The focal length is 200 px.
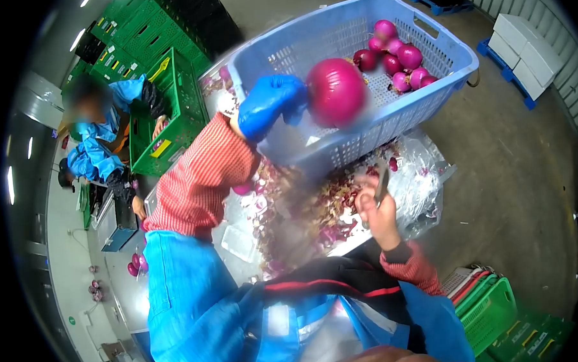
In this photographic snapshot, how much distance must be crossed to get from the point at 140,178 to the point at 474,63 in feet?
5.265

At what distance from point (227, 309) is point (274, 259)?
1.362ft

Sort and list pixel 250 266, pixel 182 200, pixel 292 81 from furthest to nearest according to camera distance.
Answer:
pixel 250 266 > pixel 182 200 > pixel 292 81

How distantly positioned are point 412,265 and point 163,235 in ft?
1.396

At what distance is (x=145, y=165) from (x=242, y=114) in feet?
2.523

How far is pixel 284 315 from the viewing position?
19.1 cm

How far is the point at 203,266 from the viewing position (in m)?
0.222

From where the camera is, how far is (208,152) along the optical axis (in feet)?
0.748

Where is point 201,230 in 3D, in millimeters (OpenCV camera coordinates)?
(-154, 85, 312)

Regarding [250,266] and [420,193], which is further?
[250,266]

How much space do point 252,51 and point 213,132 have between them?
40.2cm

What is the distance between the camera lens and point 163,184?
0.255 m

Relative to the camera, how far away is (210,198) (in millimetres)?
267

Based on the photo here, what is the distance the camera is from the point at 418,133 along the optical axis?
0.528 meters

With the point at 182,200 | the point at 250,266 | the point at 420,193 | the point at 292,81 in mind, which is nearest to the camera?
the point at 292,81

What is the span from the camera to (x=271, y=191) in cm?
63.2

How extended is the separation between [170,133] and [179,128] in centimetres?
4.9

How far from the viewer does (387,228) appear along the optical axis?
1.026ft

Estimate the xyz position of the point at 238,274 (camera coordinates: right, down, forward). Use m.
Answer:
(-0.185, 0.327, 0.628)

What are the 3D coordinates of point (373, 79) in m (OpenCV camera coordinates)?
(0.302, -0.377, 0.607)

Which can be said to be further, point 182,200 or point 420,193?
point 420,193

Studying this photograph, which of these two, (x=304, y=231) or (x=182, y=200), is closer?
(x=182, y=200)

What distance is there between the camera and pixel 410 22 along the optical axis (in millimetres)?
364
